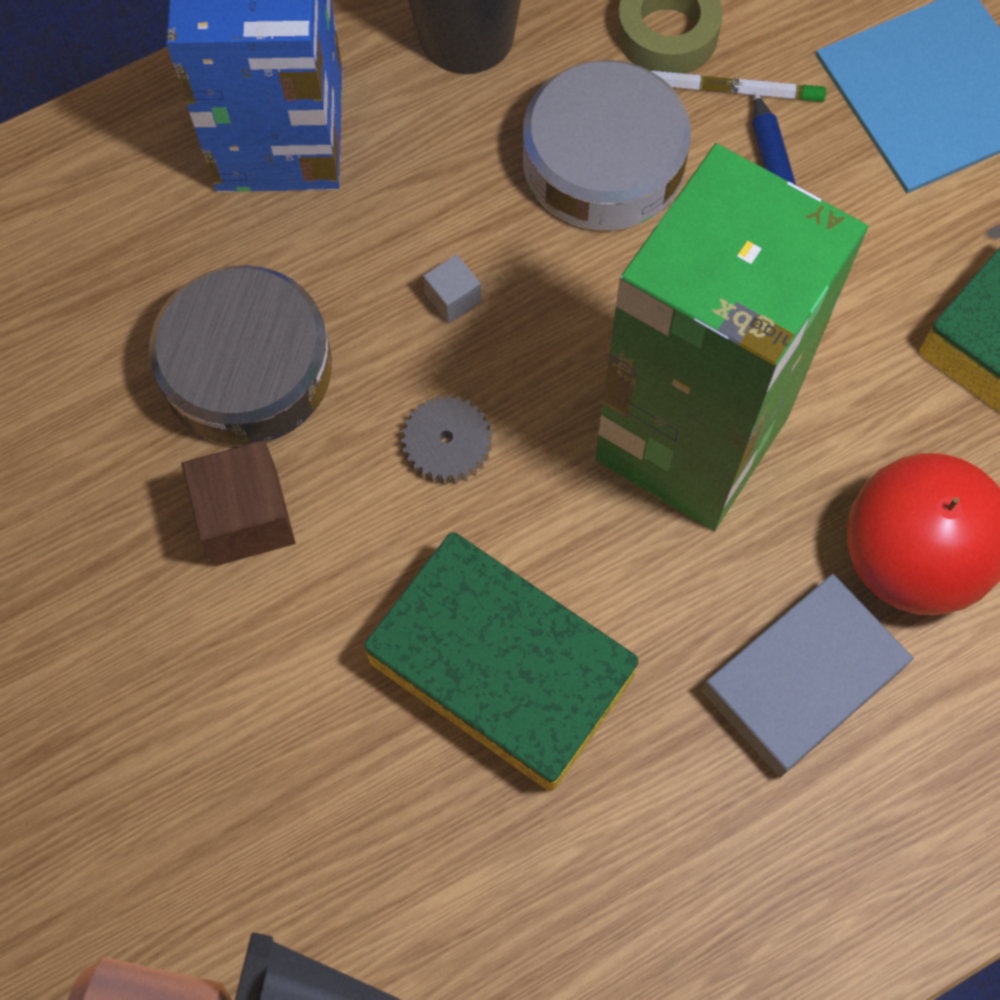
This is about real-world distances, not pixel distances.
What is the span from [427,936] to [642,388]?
0.839 ft

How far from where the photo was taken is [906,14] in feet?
2.731

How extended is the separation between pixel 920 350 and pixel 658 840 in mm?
277

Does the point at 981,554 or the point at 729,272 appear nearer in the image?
the point at 729,272

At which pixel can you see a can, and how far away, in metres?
(605, 144), 0.770 metres

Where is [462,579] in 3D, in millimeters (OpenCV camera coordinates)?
(-17, 36, 696)

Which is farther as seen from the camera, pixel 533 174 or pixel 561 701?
pixel 533 174

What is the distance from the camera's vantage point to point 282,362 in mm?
729

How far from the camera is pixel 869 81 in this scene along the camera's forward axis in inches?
32.19

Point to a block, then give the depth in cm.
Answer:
(452, 288), 75.8 cm

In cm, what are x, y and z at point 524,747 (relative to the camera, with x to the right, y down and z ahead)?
(1.1, 10.8, 66.9)

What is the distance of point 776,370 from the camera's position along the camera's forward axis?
22.43 inches

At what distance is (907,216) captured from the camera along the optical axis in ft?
2.605

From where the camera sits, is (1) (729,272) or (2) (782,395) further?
(2) (782,395)

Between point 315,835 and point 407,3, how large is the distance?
452 millimetres

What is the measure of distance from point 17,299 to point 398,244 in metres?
0.196

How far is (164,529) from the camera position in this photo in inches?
29.02

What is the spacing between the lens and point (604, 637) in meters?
0.686

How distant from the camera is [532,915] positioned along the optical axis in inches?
26.49
